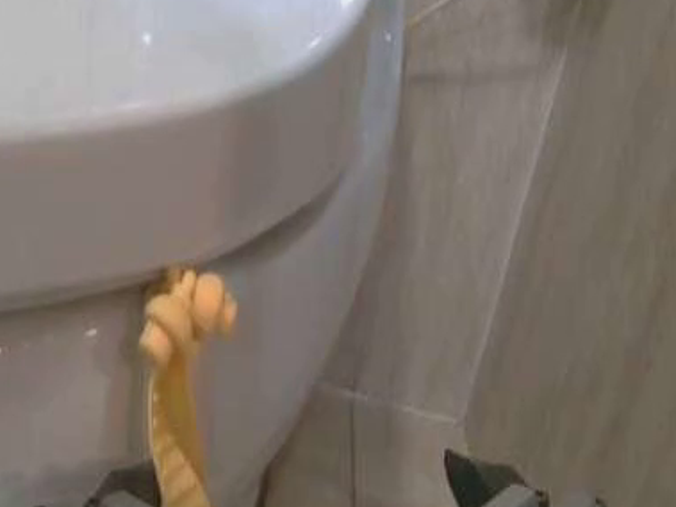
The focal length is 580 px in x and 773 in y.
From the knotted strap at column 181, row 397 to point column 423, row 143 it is 716mm.
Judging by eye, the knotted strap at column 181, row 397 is 183mm from the camera.
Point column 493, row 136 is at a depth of 857mm.
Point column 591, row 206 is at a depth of 709mm.
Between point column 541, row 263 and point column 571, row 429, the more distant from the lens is point column 541, row 263.
